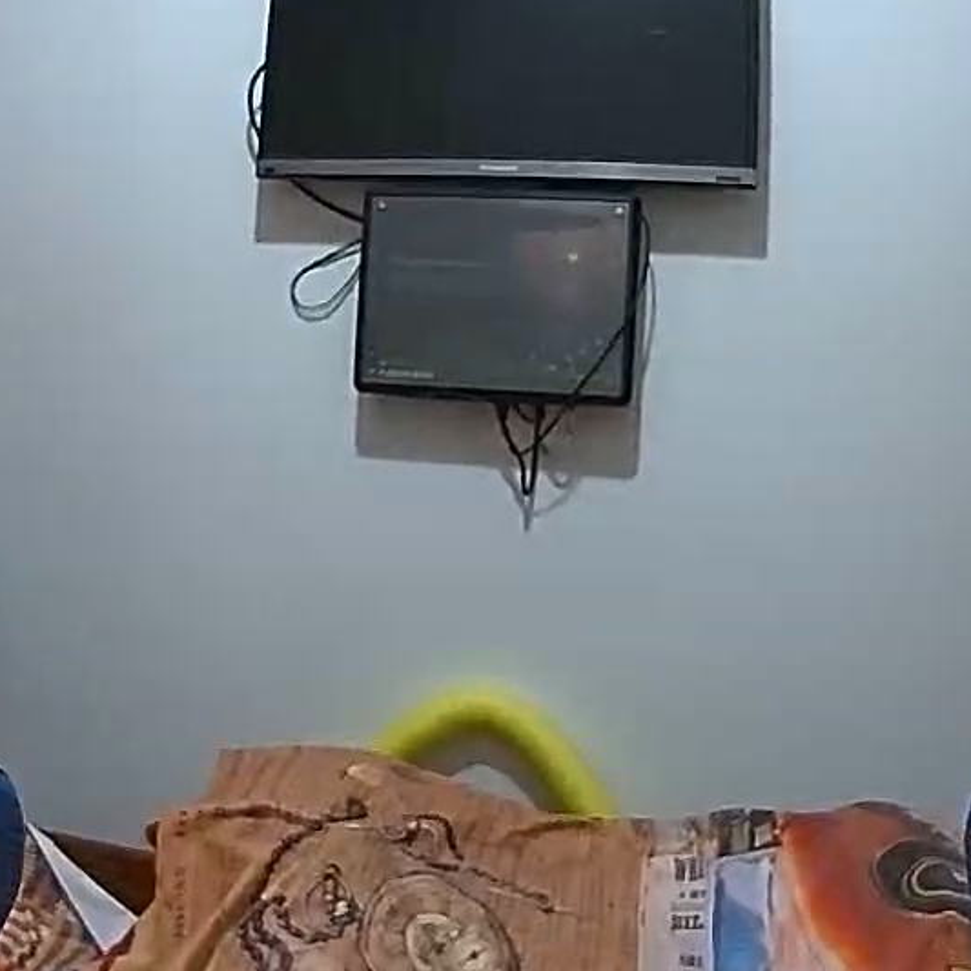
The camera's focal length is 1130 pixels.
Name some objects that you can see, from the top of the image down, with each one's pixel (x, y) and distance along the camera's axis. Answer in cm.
- small black monitor: [492, 294], 156.0 cm
- yellow curved tube: [565, 782], 160.9 cm

